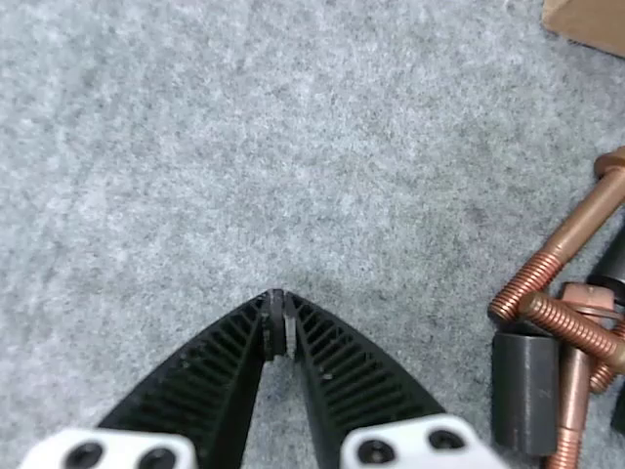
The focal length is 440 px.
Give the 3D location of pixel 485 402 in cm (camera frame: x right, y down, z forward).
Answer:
(5.8, 5.5, 14.0)

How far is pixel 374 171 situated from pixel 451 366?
0.219 ft

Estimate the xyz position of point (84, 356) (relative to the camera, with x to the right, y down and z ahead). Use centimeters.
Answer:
(-6.3, 3.8, 13.0)

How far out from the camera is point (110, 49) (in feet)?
0.455

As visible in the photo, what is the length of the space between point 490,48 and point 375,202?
2.67 inches

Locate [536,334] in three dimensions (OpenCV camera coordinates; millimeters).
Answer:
(71, 32, 134)

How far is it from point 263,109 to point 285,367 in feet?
0.267

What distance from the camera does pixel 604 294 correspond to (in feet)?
0.445

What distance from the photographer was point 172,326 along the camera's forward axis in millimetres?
133

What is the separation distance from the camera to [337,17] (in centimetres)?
14.8

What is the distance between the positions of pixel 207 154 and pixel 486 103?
95 mm

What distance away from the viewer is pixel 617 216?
152 millimetres

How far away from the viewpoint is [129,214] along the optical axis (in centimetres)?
13.6

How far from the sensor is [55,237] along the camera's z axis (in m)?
0.133

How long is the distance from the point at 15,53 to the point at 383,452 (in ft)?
0.493

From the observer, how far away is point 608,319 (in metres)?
0.144

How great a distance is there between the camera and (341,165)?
0.473 ft

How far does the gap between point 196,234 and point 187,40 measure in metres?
0.062
